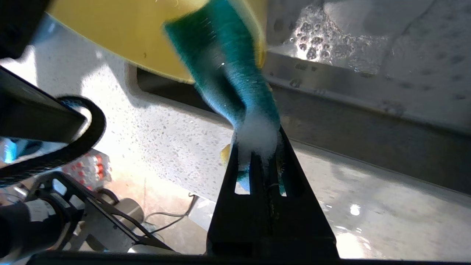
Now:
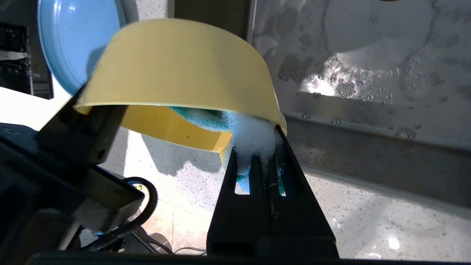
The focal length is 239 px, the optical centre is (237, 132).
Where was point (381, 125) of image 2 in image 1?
[370, 99]
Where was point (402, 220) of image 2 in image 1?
[397, 205]
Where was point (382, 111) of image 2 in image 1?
[374, 84]
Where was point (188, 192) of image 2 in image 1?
[156, 164]
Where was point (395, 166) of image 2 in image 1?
[388, 144]
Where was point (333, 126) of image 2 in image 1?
[320, 97]
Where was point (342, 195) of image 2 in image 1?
[333, 176]
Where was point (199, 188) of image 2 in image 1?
[169, 160]
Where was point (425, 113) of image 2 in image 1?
[418, 89]
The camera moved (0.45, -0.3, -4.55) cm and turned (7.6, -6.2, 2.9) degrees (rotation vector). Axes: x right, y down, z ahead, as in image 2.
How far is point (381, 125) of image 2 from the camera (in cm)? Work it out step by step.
In image 1: (370, 99)
Lens distortion: small
Without the rotation = (370, 99) rotated by (-7.6, 6.2, -2.9) degrees = (403, 122)
Parallax in x = 403 - 381 = 22 px
Pixels from centre = 403 - 237 = 166 px
Depth = (focal length * move right - pixels from centre * move ahead) / parallax = (239 * 0.45 - 166 * (-4.55)) / 22 = (107.55 - (-755.3)) / 22 = 862.85 / 22 = 39.2 cm
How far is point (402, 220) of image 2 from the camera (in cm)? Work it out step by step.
In image 1: (397, 205)
Lens distortion: small
Without the rotation = (397, 205) rotated by (-7.6, 6.2, -2.9) degrees = (453, 239)
Parallax in x = 453 - 402 = 51 px
Pixels from centre = 453 - 237 = 216 px
Depth = (focal length * move right - pixels from centre * move ahead) / parallax = (239 * 0.45 - 216 * (-4.55)) / 51 = (107.55 - (-982.8)) / 51 = 1090.35 / 51 = 21.4 cm
